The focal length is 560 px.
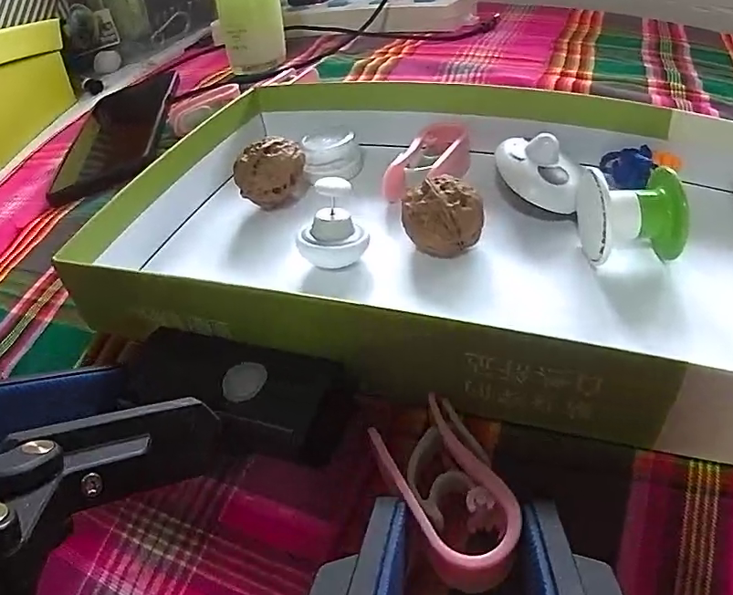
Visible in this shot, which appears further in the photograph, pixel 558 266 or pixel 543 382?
pixel 558 266

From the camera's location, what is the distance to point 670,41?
390 mm

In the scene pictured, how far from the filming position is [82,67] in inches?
22.63

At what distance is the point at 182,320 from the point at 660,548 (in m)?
0.150

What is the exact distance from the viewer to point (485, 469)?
118 mm

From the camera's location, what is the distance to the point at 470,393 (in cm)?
14.0

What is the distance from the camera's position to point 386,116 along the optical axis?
259 millimetres

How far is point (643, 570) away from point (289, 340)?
0.358 feet

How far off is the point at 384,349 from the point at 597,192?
0.087 metres

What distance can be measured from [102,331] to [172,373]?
0.219ft

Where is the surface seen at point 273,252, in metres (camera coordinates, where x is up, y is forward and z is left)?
(0.018, 0.219, 0.037)

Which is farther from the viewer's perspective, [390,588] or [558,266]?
[558,266]

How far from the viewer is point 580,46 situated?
377 mm

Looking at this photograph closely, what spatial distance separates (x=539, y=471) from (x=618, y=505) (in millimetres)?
22

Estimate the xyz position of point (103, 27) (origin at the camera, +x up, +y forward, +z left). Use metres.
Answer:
(0.321, 0.555, 0.316)

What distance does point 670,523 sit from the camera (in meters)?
0.113

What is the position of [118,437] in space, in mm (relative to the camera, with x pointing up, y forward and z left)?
(-28, 112, 55)

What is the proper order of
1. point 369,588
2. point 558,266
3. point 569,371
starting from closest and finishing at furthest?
point 369,588 < point 569,371 < point 558,266

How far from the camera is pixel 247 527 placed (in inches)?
5.35

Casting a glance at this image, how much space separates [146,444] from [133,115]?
326mm

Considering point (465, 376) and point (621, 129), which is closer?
point (465, 376)

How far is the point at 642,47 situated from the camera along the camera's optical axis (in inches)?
14.75

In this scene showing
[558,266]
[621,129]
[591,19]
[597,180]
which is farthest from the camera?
[591,19]
